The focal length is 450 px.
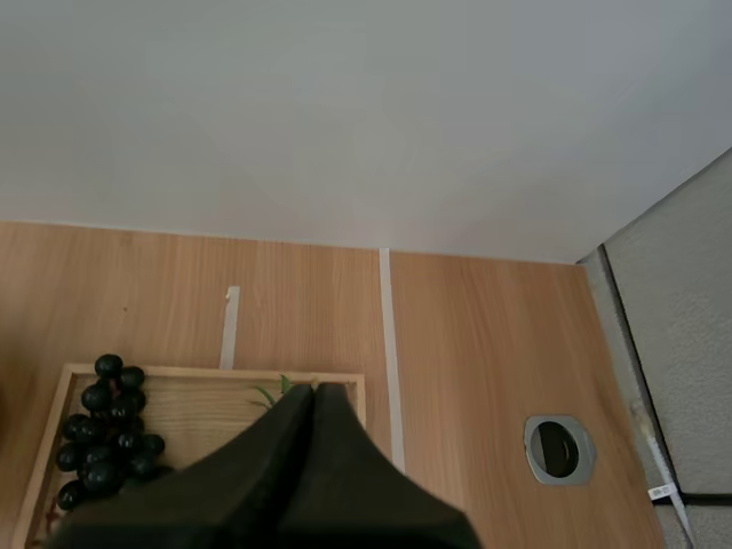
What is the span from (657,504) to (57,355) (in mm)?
603

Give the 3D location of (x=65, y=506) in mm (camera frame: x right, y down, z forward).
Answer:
(-223, 167, 322)

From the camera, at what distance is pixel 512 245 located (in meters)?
0.529

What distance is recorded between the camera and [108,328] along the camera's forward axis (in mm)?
418

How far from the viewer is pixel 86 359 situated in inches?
15.82

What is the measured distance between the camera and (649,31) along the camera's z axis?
0.277 meters

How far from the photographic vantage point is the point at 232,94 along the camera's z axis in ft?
1.016

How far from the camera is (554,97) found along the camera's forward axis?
324 mm

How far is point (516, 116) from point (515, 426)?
308 millimetres

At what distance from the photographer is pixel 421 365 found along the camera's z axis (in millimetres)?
470

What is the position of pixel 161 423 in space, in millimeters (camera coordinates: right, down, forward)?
(-181, 127, 385)

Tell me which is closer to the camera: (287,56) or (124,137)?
(287,56)

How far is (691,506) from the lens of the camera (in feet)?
1.372

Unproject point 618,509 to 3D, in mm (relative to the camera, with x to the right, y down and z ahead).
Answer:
(253, 235, 446)

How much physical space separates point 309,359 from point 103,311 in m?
0.204

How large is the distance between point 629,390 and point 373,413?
29.5cm

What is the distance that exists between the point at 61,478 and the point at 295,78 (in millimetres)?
359

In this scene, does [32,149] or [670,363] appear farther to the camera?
[670,363]

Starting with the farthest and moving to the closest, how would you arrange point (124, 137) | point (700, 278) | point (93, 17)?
point (700, 278) → point (124, 137) → point (93, 17)

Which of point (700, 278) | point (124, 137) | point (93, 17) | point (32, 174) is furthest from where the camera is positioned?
point (700, 278)

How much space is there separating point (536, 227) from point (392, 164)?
0.664 feet

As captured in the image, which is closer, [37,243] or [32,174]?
[32,174]

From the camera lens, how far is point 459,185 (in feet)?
1.373
